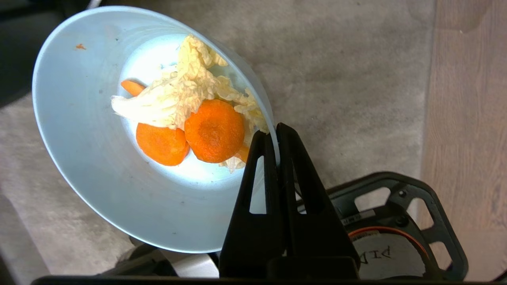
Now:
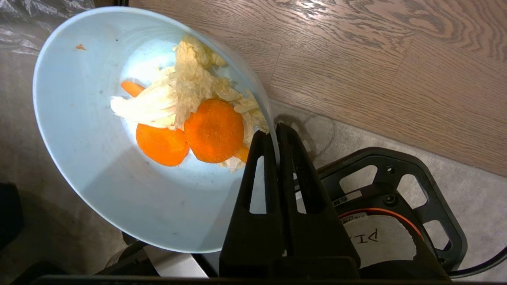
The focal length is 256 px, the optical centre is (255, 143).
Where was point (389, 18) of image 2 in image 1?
out of view
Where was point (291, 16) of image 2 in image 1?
out of view
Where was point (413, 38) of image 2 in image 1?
out of view
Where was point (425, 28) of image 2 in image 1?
out of view
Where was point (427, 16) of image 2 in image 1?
out of view
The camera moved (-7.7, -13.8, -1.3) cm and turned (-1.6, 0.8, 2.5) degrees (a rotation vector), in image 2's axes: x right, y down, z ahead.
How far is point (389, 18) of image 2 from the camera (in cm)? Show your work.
In image 1: out of view, so can't triangulate
Estimated depth ~ 63.4 cm
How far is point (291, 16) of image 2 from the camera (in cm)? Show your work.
In image 1: out of view, so can't triangulate
Estimated depth ~ 65.0 cm
